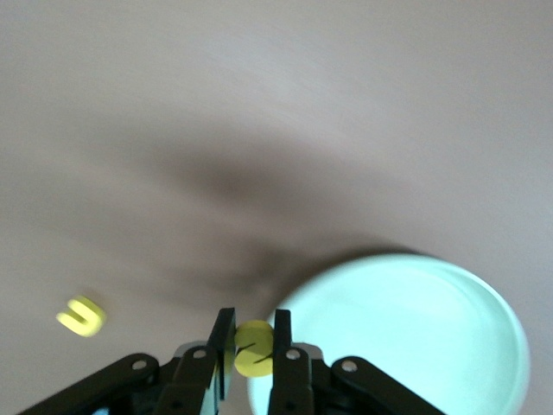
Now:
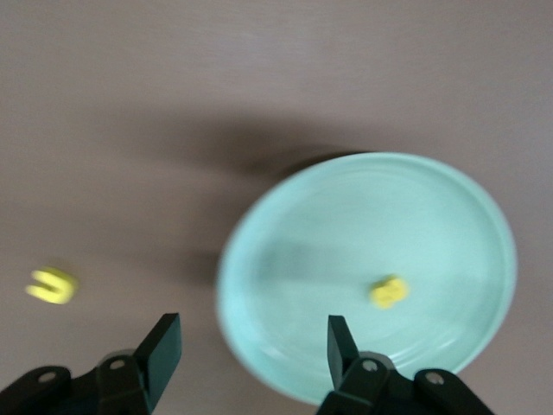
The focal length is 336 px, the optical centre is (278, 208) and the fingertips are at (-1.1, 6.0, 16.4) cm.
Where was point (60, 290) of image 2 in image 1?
[89, 322]
